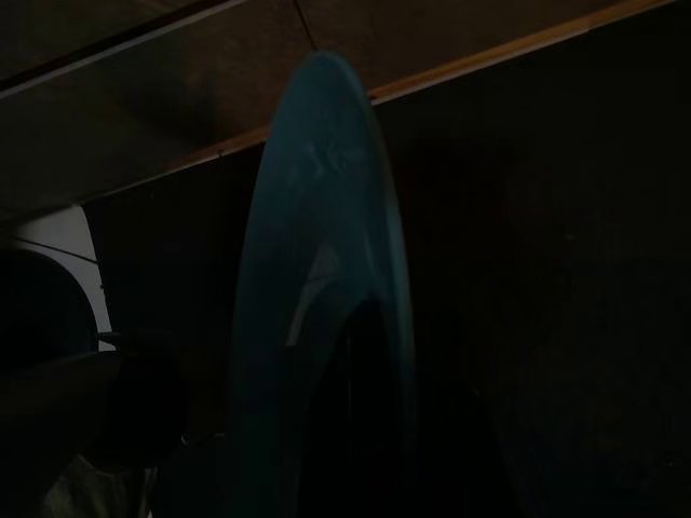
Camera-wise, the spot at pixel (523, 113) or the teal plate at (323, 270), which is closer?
teal plate at (323, 270)

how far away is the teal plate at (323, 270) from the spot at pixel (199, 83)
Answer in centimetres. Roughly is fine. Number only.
34

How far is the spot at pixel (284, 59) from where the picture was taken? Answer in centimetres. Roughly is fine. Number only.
43

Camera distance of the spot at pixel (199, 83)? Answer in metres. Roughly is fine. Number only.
0.43

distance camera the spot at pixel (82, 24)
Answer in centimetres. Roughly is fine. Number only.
32

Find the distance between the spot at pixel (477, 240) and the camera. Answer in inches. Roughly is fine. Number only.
23

